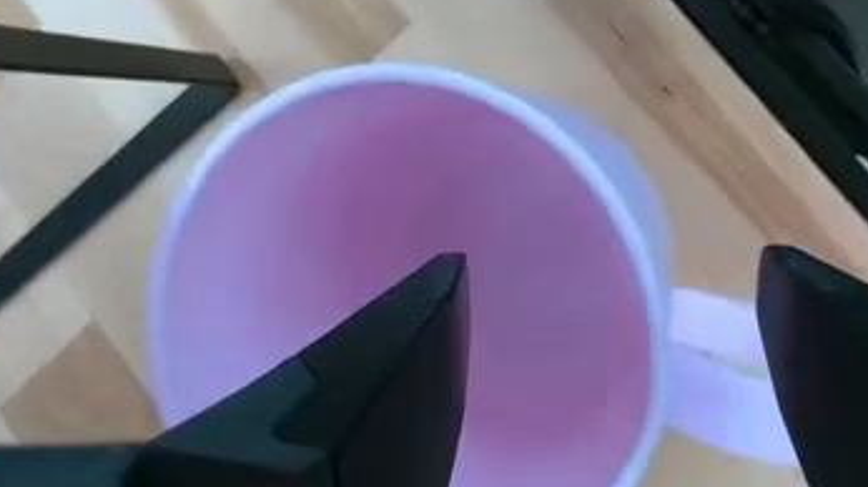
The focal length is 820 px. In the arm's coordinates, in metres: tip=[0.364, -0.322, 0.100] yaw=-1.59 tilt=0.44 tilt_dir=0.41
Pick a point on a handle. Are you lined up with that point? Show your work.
Handle: at (723, 412)
Going straight down, the gripper lands at: (617, 278)
Error right in the image ≈ 0.015 m
Error up in the image ≈ -0.022 m
Image right, in the arm's axes = (cos(yaw), sin(yaw)) = (cos(-1.59), sin(-1.59)) = (-0.019, -1.000)
Image up, in the arm's axes = (-sin(yaw), cos(yaw)) = (1.000, -0.019)
Move = error right × image right + error up × image up = 0.015 × (-0.019, -1.000) + (-0.022) × (1.000, -0.019) = (-0.022, -0.015) m
Target = tip + move = (0.364, -0.322) + (-0.022, -0.015) = (0.342, -0.337) m
Length of the move = √((-0.022)² + (-0.015)²) = 0.027 m
Lined up (within 0.02 m)? 0.027 ≥ 0.02, so no
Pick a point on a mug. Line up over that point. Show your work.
Mug: at (390, 164)
Going straight down, the gripper lands at: (617, 278)
Error right in the image ≈ -0.053 m
Error up in the image ≈ 0.018 m
Image right, in the arm's axes = (cos(yaw), sin(yaw)) = (cos(-1.59), sin(-1.59)) = (-0.019, -1.000)
Image up, in the arm's axes = (-sin(yaw), cos(yaw)) = (1.000, -0.019)
Move = error right × image right + error up × image up = -0.053 × (-0.019, -1.000) + 0.018 × (1.000, -0.019) = (0.019, 0.053) m
Target = tip + move = (0.364, -0.322) + (0.019, 0.053) = (0.383, -0.269) m
Length of the move = √(0.019² + 0.053²) = 0.056 m
Lined up to begin with (within 0.02 m)? 0.056 ≥ 0.02, so no
